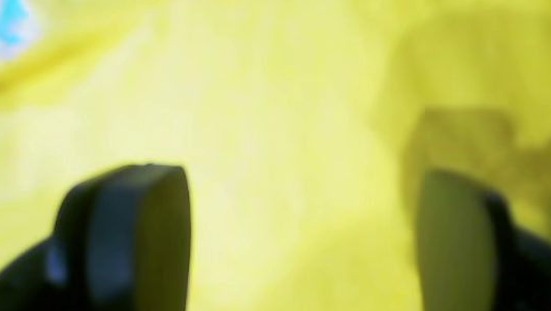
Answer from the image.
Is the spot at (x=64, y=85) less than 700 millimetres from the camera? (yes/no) Yes
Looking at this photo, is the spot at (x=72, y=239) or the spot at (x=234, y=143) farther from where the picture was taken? The spot at (x=234, y=143)
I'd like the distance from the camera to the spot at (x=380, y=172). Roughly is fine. 206 millimetres
